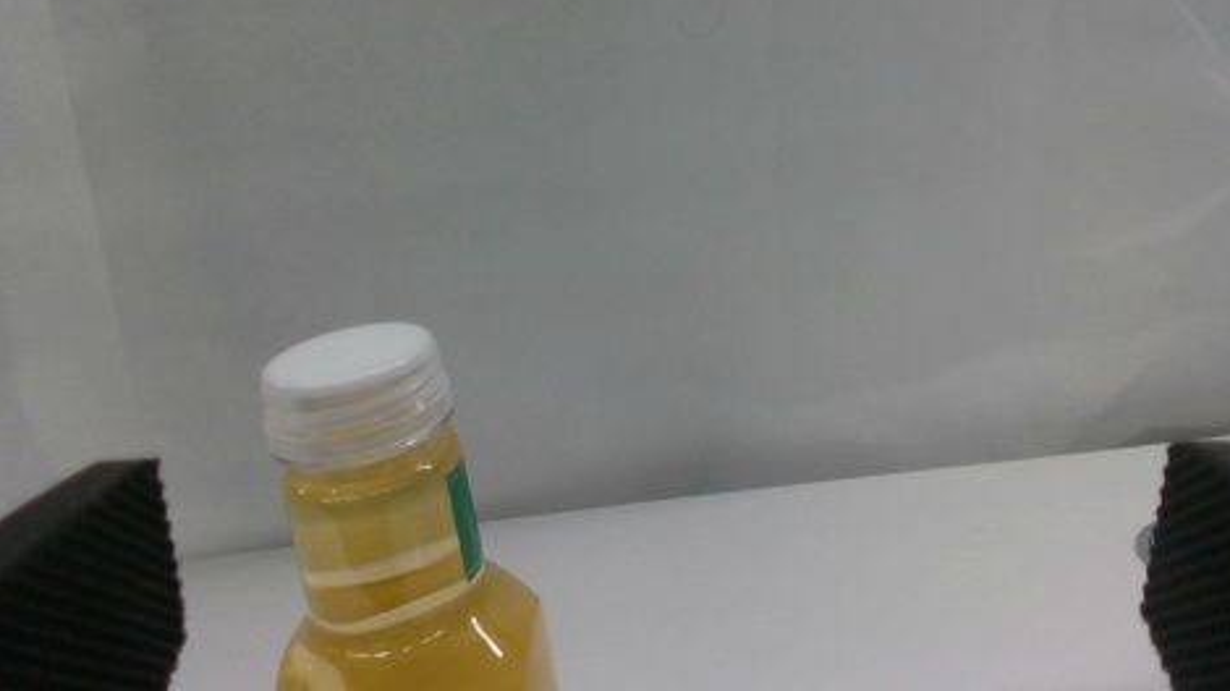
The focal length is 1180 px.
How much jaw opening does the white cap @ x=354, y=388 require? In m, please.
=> I'd say 0.038 m.
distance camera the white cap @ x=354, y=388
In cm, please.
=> The depth is 23.9 cm.
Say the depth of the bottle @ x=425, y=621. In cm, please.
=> Somewhere near 24.8 cm.
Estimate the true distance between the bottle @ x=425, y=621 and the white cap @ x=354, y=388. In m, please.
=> roughly 0.053 m
